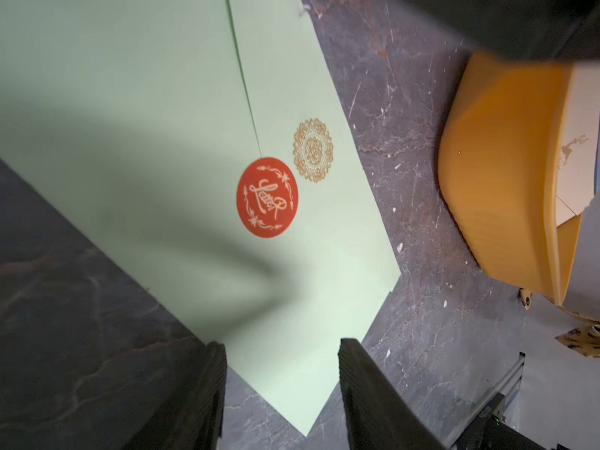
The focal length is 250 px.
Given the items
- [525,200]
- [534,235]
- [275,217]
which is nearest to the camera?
[275,217]

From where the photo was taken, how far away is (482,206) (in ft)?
0.644

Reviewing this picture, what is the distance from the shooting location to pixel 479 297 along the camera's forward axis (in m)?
0.328

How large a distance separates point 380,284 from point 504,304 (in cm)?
37.5

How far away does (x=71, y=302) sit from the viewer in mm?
65

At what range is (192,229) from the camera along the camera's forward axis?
0.084 metres

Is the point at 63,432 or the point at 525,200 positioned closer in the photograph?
the point at 63,432

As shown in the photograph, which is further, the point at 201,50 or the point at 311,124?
the point at 311,124

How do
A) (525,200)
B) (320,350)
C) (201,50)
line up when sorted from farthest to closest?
(525,200) > (320,350) > (201,50)

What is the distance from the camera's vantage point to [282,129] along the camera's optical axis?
10.3 centimetres

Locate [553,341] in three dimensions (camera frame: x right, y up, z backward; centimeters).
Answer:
(49.5, -21.3, -54.3)

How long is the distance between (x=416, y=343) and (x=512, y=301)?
1.167 feet

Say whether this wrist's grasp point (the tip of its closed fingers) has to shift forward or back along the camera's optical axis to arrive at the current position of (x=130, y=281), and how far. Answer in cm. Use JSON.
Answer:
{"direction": "back", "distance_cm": 2.3}

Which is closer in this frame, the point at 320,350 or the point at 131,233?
the point at 131,233

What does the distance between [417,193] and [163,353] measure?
0.178 meters

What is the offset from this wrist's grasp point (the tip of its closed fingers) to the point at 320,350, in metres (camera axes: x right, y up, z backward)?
(0.018, -0.016, -0.042)

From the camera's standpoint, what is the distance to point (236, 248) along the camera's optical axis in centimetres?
9.6

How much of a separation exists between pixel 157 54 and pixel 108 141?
0.092 feet

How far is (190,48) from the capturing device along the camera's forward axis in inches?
2.97

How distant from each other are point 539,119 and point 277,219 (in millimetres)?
153

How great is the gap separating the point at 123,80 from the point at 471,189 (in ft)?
0.691

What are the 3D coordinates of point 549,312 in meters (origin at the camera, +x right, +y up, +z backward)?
(0.483, -0.160, -0.536)

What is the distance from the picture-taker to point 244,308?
0.336ft

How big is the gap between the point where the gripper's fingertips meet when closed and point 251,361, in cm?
1.9

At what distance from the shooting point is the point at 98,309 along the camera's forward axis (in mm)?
69

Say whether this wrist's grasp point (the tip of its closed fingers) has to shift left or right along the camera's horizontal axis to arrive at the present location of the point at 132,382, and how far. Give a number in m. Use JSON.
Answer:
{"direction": "left", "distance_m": 0.046}

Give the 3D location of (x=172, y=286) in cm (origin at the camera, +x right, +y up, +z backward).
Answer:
(-4.3, -1.9, -8.2)
